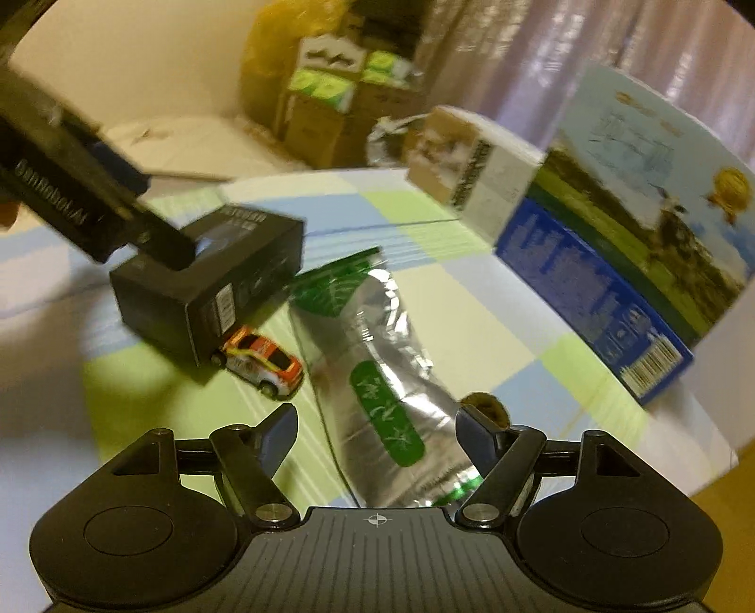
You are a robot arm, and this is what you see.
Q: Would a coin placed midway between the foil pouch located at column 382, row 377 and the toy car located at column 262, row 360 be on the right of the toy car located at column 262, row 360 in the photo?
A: yes
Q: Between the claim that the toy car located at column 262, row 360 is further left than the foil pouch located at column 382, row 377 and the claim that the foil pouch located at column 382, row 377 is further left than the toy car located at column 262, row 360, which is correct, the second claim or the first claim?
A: the first claim
